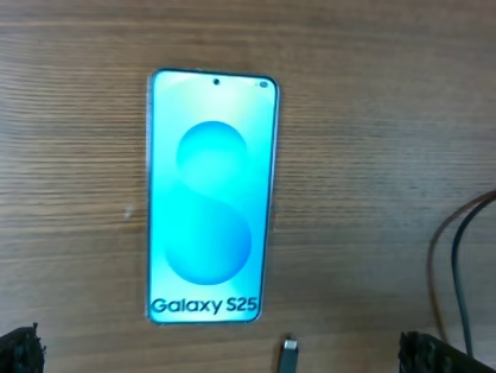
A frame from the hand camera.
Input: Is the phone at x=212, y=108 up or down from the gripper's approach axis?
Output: Up.
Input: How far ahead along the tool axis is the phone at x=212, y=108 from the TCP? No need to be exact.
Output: Approximately 14cm.
